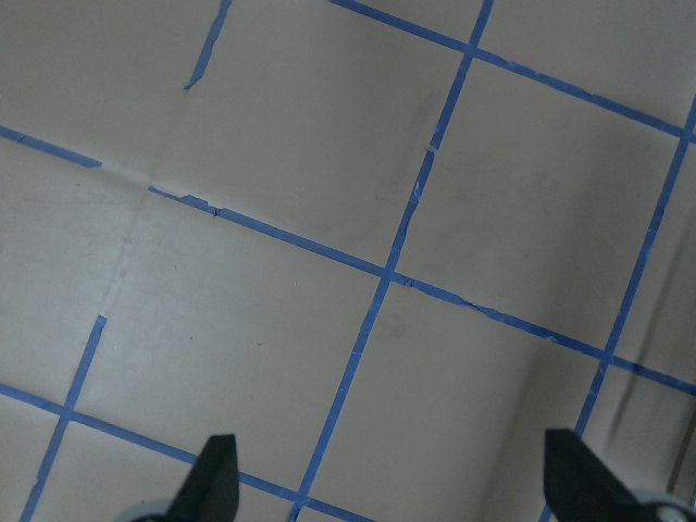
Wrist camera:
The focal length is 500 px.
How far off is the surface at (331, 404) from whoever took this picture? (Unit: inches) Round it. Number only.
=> 20
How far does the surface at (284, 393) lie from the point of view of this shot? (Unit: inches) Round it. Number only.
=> 20
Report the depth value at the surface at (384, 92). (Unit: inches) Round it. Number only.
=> 20
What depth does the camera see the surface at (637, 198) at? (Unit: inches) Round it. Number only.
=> 20
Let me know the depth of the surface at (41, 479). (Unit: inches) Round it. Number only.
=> 19
